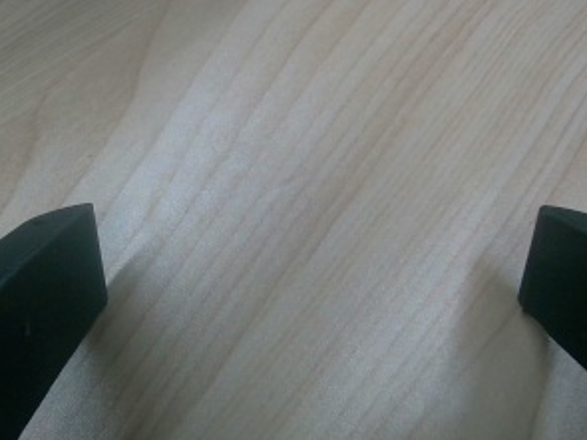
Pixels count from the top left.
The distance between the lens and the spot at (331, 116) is 11.6 cm.
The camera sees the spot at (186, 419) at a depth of 8.4 cm.
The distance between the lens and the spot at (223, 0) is 13.4 cm.
